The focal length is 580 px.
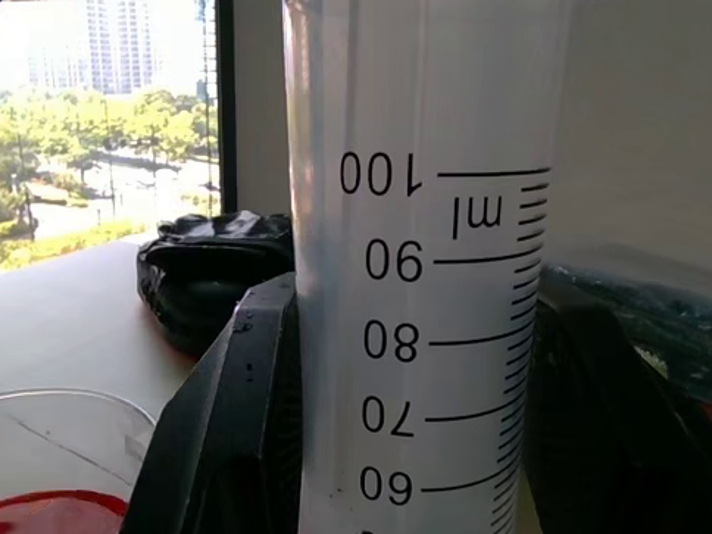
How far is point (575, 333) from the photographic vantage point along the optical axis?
0.237 feet

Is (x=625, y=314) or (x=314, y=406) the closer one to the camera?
(x=314, y=406)

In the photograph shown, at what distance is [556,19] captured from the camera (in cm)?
6.9

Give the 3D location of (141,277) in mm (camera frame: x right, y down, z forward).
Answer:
(-180, 9, 478)

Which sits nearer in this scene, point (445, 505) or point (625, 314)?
point (445, 505)

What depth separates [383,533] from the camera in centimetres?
8.0

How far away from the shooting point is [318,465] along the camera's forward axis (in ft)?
0.266

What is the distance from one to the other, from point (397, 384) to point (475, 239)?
0.067ft

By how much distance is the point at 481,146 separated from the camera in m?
0.067

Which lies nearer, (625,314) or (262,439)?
(262,439)

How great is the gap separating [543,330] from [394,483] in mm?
28

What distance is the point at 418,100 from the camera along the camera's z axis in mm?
65

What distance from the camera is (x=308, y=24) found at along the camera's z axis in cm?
6.7

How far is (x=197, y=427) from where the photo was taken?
61 millimetres

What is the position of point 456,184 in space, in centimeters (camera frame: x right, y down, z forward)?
(1.1, -0.9, 6.7)

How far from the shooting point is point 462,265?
6.9cm

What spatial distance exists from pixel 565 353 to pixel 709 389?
349 mm

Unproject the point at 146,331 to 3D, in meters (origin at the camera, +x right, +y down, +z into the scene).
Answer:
(-0.189, 0.059, 0.514)

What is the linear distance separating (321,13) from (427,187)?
0.023 metres
